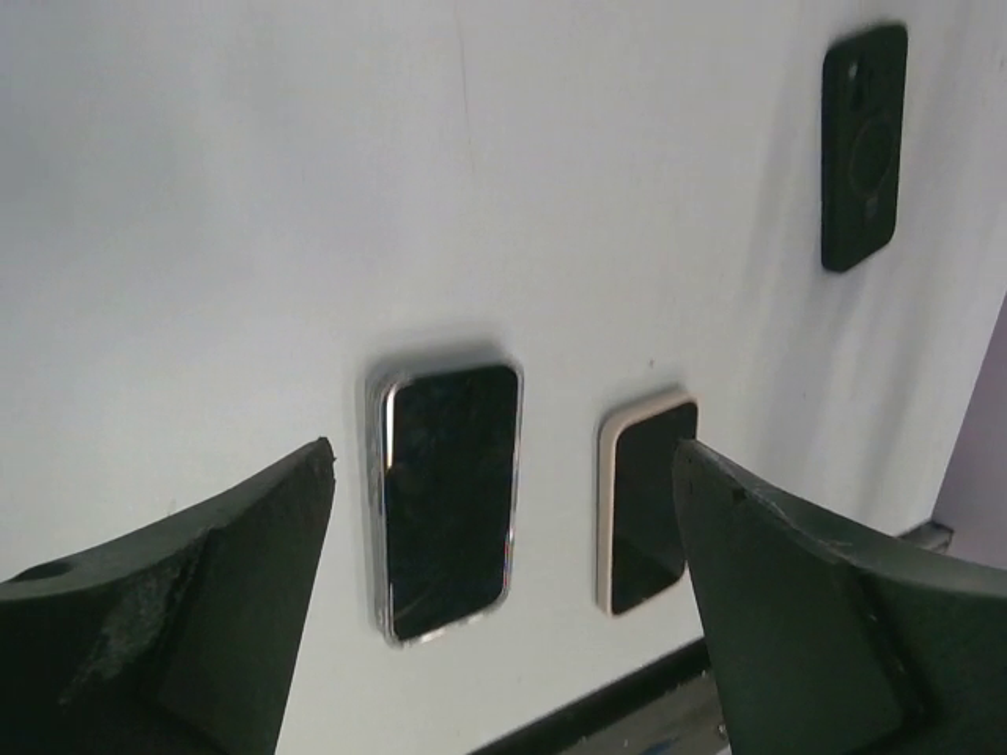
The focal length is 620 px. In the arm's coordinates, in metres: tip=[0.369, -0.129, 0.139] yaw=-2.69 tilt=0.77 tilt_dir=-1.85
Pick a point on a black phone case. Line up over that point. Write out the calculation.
Black phone case: at (864, 142)
Where the gripper would land: (332, 339)
Error right in the picture ≈ 0.360 m
Error up in the picture ≈ 0.081 m
Picture right, in the arm's axes = (cos(yaw), sin(yaw)) = (cos(-2.69), sin(-2.69)) = (-0.900, -0.436)
Picture up, in the arm's axes = (-sin(yaw), cos(yaw)) = (0.436, -0.900)
Move = error right * picture right + error up * picture up = 0.360 * (-0.900, -0.436) + 0.081 * (0.436, -0.900) = (-0.289, -0.230) m
New position = tip + move = (0.369, -0.129) + (-0.289, -0.230) = (0.080, -0.359) m
Length of the move = sqrt((-0.289)^2 + (-0.230)^2) = 0.369 m
Lined up before the move (within 0.02 m)? 0.369 >= 0.02, so no
